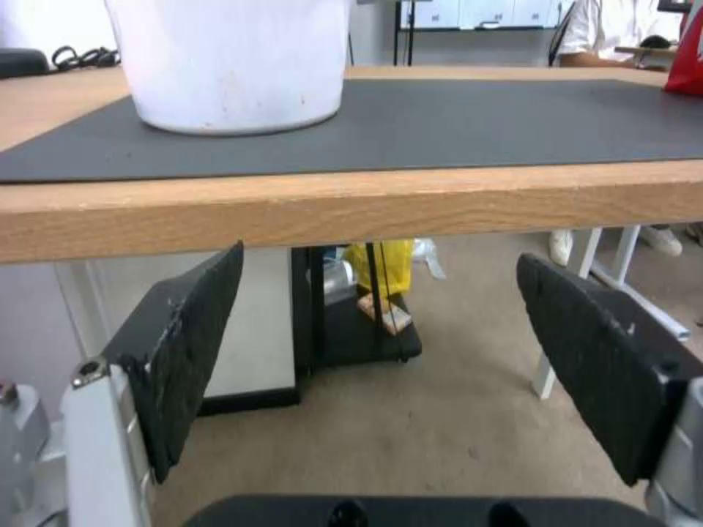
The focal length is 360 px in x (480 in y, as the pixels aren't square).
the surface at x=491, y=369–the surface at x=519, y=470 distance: 0.315 m.
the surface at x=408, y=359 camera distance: 1.267 m.
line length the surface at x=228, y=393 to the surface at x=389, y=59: 2.485 m.
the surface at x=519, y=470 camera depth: 0.987 m.
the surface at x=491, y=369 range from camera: 1.262 m.
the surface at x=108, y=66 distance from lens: 0.714 m.
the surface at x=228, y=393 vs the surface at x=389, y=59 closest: The surface at x=228, y=393.
